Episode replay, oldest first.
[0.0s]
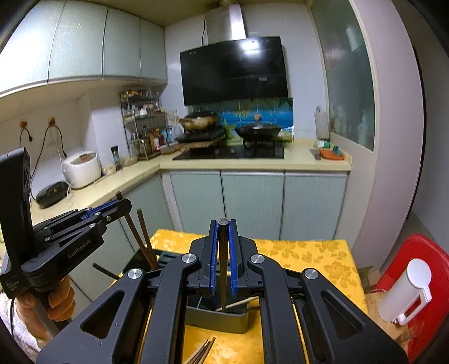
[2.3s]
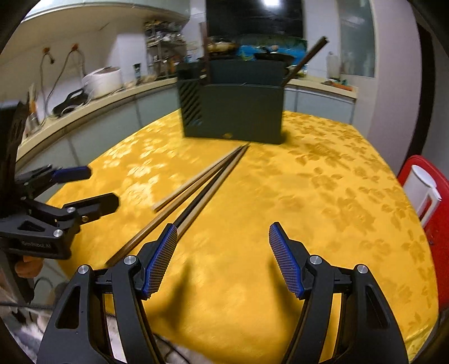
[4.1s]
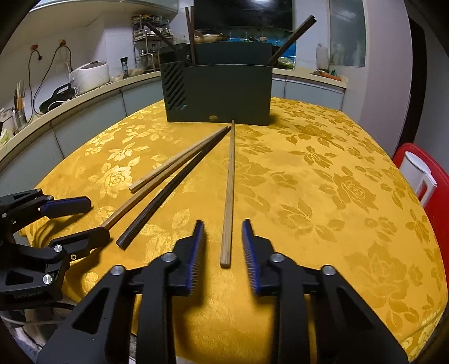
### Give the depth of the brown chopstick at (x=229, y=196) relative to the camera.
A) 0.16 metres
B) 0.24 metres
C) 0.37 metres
A) 0.16 metres

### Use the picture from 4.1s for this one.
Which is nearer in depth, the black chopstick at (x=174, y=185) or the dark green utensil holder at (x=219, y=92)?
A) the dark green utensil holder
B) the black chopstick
B) the black chopstick

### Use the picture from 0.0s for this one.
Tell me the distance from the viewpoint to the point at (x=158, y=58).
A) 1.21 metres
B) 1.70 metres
A) 1.21 metres

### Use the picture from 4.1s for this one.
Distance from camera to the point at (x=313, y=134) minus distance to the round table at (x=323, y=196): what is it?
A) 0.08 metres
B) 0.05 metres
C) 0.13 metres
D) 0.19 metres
C) 0.13 metres

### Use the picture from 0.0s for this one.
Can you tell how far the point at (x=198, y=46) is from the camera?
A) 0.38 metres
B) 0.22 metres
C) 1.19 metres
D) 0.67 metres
C) 1.19 metres

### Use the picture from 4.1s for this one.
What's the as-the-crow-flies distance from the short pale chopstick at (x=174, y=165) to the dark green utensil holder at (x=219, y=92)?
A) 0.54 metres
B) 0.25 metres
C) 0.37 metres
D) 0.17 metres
D) 0.17 metres

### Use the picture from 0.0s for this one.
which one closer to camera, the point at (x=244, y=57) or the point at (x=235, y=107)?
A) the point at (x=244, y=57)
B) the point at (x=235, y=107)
A) the point at (x=244, y=57)

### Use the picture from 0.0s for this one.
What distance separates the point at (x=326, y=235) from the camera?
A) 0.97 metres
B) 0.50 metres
A) 0.97 metres

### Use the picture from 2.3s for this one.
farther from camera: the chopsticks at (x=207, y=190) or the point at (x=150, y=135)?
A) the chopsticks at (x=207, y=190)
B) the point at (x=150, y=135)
B) the point at (x=150, y=135)

